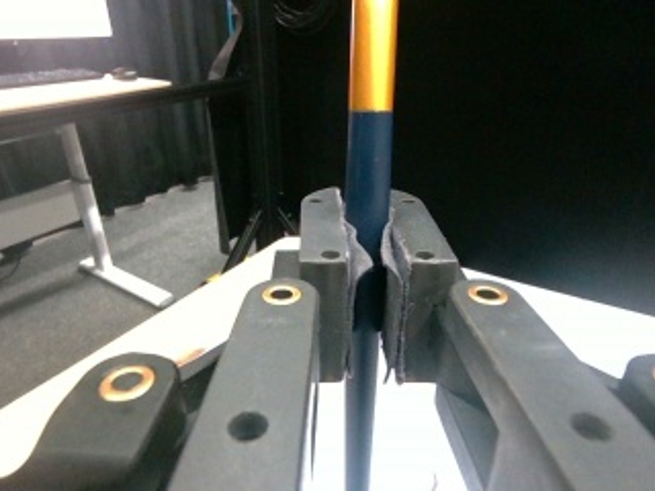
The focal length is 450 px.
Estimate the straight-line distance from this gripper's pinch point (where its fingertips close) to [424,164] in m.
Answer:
0.898

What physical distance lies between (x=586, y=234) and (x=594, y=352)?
0.550 m

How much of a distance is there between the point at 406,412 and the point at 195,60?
235.8 centimetres

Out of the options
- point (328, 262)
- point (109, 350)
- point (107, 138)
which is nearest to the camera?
point (328, 262)

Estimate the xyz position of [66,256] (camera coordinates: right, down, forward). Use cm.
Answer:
(-112.6, 4.9, 190.8)

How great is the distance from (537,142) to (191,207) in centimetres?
190.4

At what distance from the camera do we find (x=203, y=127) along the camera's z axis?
250.7 cm

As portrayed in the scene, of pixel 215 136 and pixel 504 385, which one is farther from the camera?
pixel 215 136

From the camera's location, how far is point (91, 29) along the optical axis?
142.5cm

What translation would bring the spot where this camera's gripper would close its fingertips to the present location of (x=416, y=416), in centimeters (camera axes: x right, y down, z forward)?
(5.2, 11.7, 19.6)

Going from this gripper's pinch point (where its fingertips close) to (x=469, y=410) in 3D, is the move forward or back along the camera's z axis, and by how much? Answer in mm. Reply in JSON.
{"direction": "back", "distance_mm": 36}

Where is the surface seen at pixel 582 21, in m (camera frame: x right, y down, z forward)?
(0.425, -0.374, 0.735)

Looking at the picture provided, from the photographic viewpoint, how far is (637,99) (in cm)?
72.5

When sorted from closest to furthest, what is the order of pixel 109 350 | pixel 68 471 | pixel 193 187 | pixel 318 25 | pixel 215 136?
pixel 68 471, pixel 109 350, pixel 318 25, pixel 215 136, pixel 193 187

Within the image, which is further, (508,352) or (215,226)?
(215,226)

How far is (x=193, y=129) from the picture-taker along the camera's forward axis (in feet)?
8.029

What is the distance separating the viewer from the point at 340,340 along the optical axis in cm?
8.4

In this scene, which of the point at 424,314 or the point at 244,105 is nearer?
the point at 424,314

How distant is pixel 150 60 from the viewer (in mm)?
2076

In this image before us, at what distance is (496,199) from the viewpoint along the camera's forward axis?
905mm

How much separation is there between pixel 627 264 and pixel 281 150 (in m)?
0.868

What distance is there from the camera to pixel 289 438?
0.048m

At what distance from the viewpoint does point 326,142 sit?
1.160m

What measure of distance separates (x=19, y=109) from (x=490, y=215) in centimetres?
98.0

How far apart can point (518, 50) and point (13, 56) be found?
64.75 inches

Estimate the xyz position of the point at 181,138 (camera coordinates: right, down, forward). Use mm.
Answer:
(-789, -580, 2394)

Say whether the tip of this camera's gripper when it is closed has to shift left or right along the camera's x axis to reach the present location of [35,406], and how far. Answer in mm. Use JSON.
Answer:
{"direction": "left", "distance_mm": 236}
